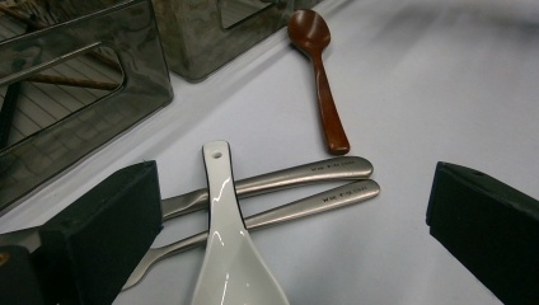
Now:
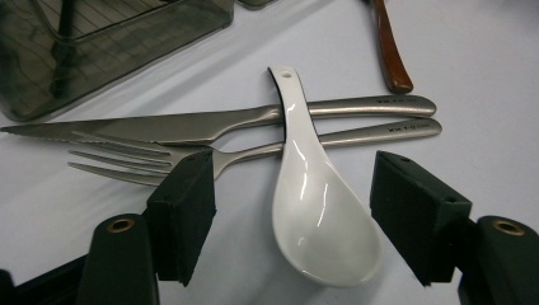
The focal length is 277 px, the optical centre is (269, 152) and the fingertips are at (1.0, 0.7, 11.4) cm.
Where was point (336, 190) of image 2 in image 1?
[259, 283]
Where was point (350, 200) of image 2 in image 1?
[272, 290]
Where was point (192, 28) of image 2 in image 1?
[131, 112]
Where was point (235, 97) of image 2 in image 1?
[169, 181]
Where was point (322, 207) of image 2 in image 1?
[245, 301]
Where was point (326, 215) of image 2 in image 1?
out of view
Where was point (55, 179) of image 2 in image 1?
out of view
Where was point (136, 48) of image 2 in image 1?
[72, 144]
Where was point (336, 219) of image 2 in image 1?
out of view
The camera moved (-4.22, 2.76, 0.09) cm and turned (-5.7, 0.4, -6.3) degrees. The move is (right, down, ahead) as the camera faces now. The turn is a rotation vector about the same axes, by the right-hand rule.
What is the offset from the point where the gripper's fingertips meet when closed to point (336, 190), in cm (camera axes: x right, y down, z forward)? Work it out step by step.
In image 1: (259, 283)
Lens distortion: small
Corrected for the turn = (259, 283) rotated by (5.7, -0.4, 6.3) degrees = (245, 249)
Shift in x = 245 − 336 = -91 px
Pixels from centre = 245 − 269 = -24 px
Depth = (focal length × move right − pixels from centre × move ahead) ÷ shift = (277 × (-4.22) − (-24) × 0.09) ÷ (-91) = (-1168.94 − (-2.16)) ÷ (-91) = -1166.78 ÷ (-91) = 12.8 cm
Right of the camera = (x − centre x) × depth ÷ focal length = (336 − 269) × 12.8 ÷ 277 = 3.1 cm
Down from the camera = (y − centre y) × depth ÷ focal length = (190 − 152) × 12.8 ÷ 277 = 1.8 cm
From the fingertips = (right, down, depth) − fingertips = (3.1, 1.8, 12.8) − (1.0, 0.7, 11.4) = (2.1, 1.1, 1.4) cm
Between the fingers? maybe
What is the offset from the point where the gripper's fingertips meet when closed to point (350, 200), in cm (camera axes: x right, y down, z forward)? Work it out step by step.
In image 1: (272, 290)
Lens distortion: small
Corrected for the turn = (272, 290) rotated by (5.7, -0.4, 6.3) degrees = (257, 257)
Shift in x = 257 − 350 = -93 px
Pixels from centre = 257 − 269 = -12 px
Depth = (focal length × move right − pixels from centre × move ahead) ÷ shift = (277 × (-4.22) − (-12) × 0.09) ÷ (-93) = (-1168.94 − (-1.08)) ÷ (-93) = -1167.86 ÷ (-93) = 12.6 cm
Right of the camera = (x − centre x) × depth ÷ focal length = (350 − 269) × 12.6 ÷ 277 = 3.7 cm
Down from the camera = (y − centre y) × depth ÷ focal length = (200 − 152) × 12.6 ÷ 277 = 2.2 cm
From the fingertips = (right, down, depth) − fingertips = (3.7, 2.2, 12.6) − (1.0, 0.7, 11.4) = (2.7, 1.5, 1.2) cm
Between the fingers? maybe
